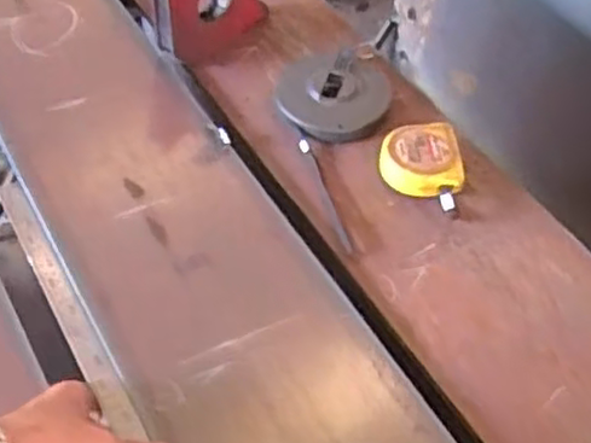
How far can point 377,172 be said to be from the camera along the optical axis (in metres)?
0.721

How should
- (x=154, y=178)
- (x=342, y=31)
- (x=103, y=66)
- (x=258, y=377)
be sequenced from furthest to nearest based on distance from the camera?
(x=342, y=31) > (x=103, y=66) > (x=154, y=178) > (x=258, y=377)

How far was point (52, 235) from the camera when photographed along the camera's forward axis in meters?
0.639

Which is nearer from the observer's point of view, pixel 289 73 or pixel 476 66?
pixel 289 73

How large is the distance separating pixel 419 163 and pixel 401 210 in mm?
43

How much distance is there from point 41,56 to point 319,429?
471 mm

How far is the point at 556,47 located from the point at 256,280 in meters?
0.886

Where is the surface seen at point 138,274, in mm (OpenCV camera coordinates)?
(-122, 41, 623)

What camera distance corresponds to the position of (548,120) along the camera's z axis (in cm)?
142.8

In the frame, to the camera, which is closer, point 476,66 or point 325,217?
point 325,217

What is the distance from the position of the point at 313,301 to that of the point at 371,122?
0.211 meters

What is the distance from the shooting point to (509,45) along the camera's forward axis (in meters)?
1.422

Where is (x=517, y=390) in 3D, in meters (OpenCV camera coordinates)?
(0.161, 0.123, 0.608)

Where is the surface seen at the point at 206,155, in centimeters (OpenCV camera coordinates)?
(-8.1, -6.0, 72.8)

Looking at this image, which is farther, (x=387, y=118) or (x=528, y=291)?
(x=387, y=118)

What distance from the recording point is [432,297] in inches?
25.98

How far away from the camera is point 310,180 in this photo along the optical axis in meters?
0.732

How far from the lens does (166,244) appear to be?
644 millimetres

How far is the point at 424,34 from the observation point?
151.5cm

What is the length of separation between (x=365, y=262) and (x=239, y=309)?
0.123 metres

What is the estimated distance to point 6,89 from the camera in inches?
29.57

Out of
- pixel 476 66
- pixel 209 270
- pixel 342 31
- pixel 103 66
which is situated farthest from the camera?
pixel 476 66

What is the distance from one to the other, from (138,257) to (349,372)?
187 mm
